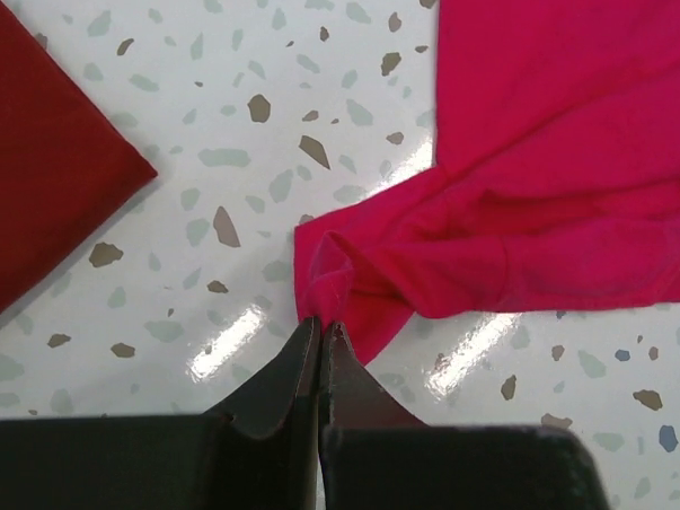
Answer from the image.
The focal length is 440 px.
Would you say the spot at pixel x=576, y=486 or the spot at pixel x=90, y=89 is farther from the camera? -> spot at pixel x=90, y=89
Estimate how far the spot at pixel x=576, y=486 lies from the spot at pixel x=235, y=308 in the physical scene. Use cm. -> 24.9
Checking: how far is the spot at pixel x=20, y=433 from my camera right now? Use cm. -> 3.3
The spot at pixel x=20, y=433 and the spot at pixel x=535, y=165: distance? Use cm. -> 28.3
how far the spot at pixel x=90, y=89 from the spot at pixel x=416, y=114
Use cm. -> 20.8
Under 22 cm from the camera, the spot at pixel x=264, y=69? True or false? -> false
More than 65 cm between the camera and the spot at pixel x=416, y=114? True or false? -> false
